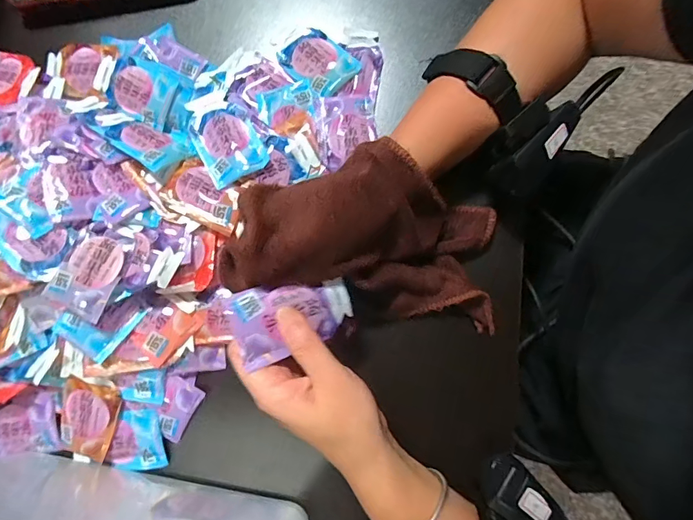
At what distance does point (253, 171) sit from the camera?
33.4cm

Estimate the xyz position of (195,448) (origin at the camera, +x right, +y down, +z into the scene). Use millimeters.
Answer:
(-165, 205, 459)

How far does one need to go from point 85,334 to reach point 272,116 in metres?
0.220

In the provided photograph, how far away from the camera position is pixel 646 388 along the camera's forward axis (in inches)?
8.91

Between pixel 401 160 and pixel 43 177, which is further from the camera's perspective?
pixel 43 177

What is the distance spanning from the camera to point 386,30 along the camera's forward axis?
14.13 inches

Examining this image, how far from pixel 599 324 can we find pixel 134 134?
0.366 m

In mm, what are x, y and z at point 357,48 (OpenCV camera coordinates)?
(9, -180, 359)

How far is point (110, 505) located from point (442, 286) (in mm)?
287

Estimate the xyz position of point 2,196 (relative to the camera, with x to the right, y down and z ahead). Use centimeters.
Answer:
(-25.6, -4.7, 31.4)

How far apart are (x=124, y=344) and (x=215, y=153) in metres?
0.163

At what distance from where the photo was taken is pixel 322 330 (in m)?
0.277

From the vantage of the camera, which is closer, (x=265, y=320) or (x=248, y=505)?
(x=265, y=320)

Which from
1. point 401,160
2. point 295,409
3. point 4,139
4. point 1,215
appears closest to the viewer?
point 295,409

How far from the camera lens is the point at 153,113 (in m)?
0.350

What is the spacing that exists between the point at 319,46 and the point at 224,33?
9.2 cm

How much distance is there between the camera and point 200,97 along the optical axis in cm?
34.8

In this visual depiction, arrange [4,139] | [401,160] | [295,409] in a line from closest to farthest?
[295,409], [401,160], [4,139]

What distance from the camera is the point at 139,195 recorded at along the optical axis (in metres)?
0.328

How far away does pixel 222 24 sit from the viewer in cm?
37.9

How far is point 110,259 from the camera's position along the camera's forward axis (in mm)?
310

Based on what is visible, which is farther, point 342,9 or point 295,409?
point 342,9

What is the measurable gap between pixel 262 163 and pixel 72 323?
18.5 cm
